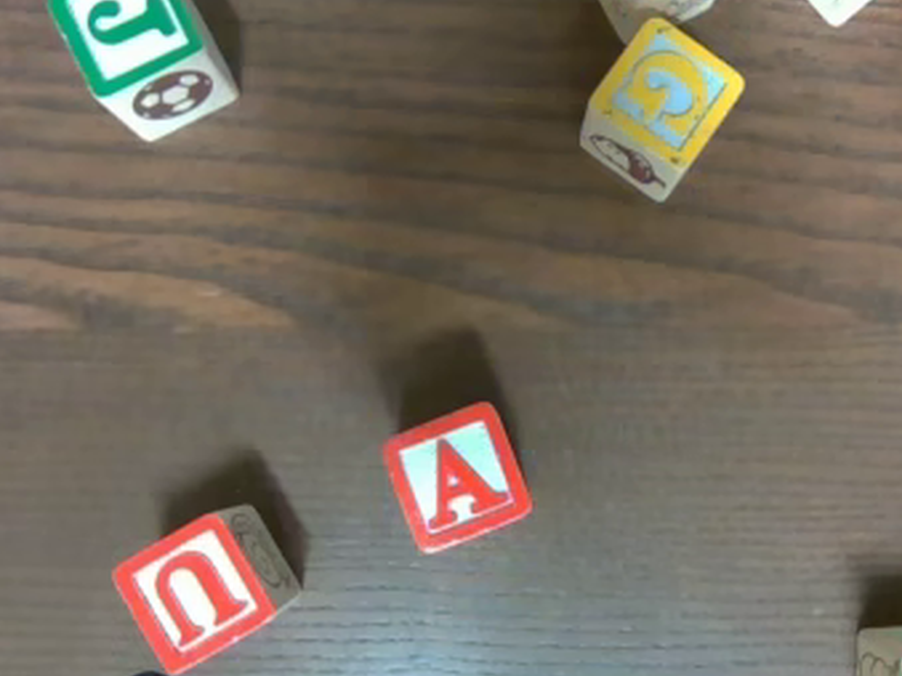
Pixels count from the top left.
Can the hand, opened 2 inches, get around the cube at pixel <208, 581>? yep
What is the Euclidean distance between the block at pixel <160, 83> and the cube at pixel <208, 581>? In the real scene, the block at pixel <160, 83> and the cube at pixel <208, 581> are separated by 5.0 inches, point to point.
